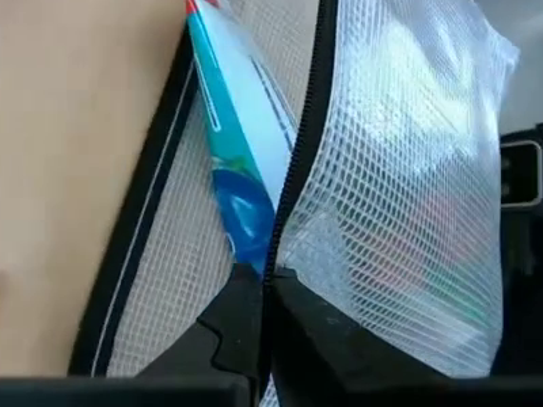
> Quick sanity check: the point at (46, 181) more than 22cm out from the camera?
no
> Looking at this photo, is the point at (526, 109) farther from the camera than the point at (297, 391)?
yes
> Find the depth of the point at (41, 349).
12.9cm
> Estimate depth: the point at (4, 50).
12.9cm
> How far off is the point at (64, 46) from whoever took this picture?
14.2cm
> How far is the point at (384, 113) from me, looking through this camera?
15.1cm
